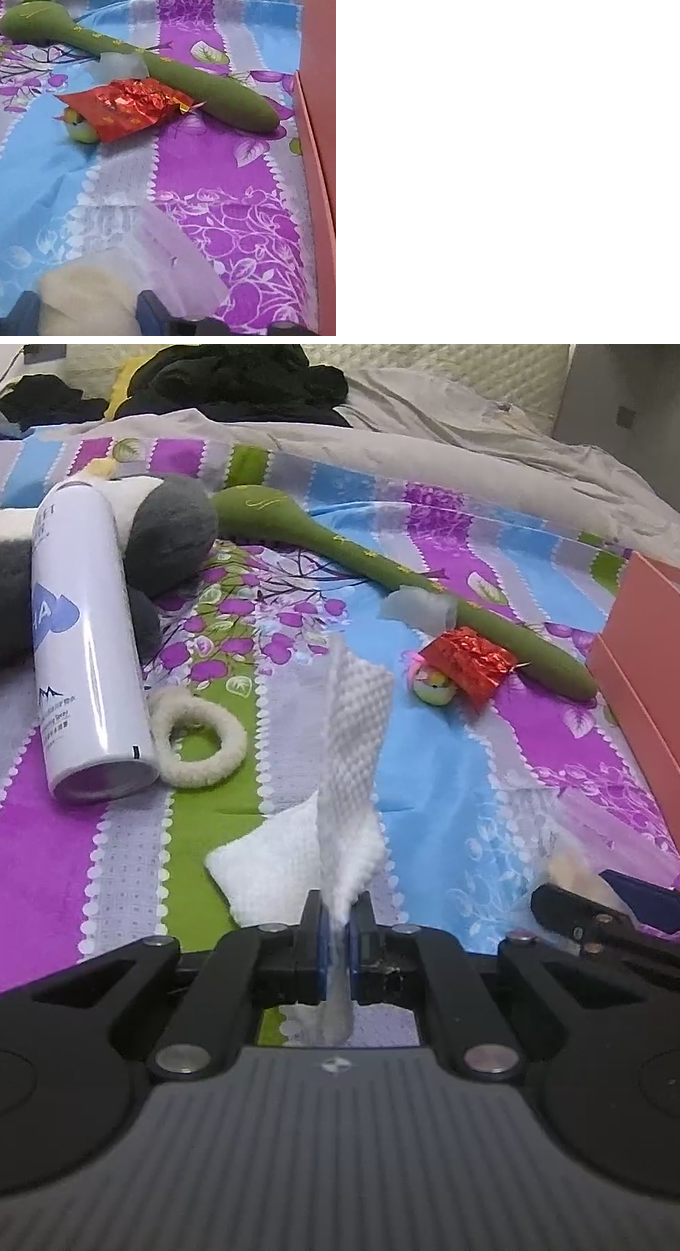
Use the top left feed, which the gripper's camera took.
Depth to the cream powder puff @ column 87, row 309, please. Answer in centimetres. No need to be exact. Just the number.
14
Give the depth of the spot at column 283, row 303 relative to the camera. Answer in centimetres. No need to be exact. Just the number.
16
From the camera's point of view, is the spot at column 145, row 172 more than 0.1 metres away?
Yes.
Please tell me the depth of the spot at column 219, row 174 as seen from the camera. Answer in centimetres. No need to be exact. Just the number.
28
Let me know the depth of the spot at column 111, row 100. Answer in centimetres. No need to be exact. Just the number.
31
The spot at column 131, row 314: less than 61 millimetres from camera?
No.
